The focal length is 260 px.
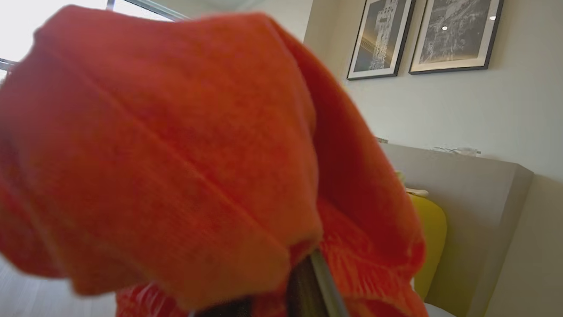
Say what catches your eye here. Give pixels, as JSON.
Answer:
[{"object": "soft bright red fabric garment", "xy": [151, 152]}]

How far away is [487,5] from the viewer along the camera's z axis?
132.2 centimetres

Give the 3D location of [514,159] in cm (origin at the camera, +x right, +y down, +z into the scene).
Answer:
(99.9, 0.3, 115.9)

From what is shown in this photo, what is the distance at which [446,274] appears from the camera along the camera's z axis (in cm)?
101.9

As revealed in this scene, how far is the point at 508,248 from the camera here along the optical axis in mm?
1082

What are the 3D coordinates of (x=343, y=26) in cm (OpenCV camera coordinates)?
(51.4, -108.7, 217.1)

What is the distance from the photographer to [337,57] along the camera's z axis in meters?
2.168

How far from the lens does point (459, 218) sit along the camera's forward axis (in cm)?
102.2

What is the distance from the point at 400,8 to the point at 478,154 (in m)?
1.096

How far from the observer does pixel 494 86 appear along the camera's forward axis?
1263mm

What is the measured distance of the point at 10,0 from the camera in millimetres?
2379

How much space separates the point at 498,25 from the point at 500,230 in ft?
3.286

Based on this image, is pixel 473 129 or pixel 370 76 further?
pixel 370 76

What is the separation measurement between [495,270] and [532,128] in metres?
0.612

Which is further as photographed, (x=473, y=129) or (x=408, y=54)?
(x=408, y=54)

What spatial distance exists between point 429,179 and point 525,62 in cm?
69.8

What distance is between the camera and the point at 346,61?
6.855 feet

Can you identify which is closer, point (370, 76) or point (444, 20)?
point (444, 20)
